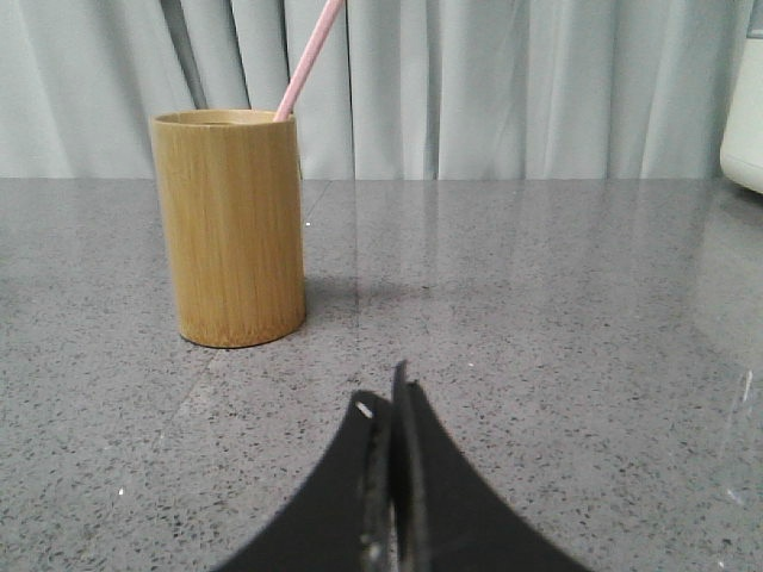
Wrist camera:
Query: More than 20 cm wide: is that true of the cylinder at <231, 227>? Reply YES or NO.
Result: NO.
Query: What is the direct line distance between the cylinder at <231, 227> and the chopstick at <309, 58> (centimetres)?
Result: 10.1 cm.
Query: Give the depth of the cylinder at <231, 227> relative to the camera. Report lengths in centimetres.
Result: 32.3 cm.
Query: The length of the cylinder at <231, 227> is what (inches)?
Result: 5.9 in.
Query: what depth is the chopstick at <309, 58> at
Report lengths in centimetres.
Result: 32.3 cm.
